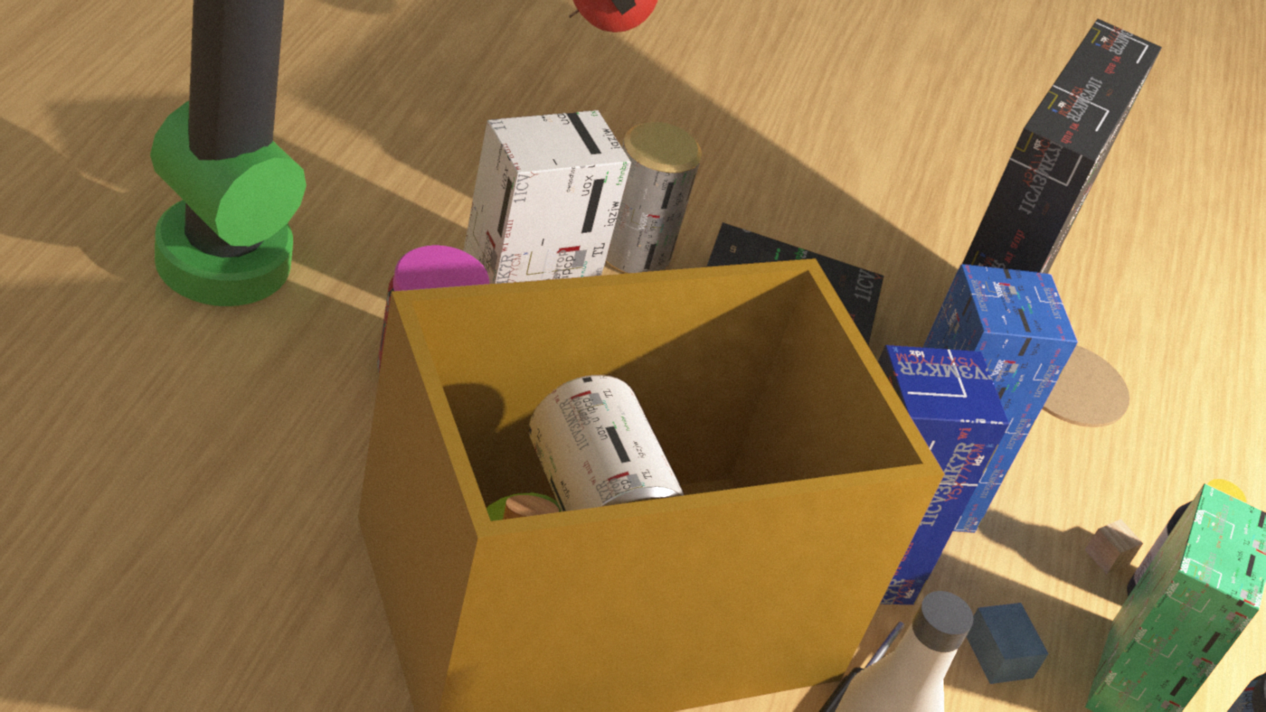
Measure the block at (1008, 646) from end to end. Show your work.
Physical span ≈ 5.7 cm
Endpoints: (988, 606), (1024, 678)
Apparent span = √((1024 − 988)² + (678 − 606)²) = 80 px
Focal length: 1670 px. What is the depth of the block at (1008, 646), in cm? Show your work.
Depth = focal length × physical span / apparent span = 1670 × 5.7 / 80 = 119.0 cm
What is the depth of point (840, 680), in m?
1.177
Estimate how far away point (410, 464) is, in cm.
103.9
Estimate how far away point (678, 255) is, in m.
1.479
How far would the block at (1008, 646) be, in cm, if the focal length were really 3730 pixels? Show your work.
Depth = focal length × physical span / apparent span = 3730 × 5.7 / 80 = 265.8 cm
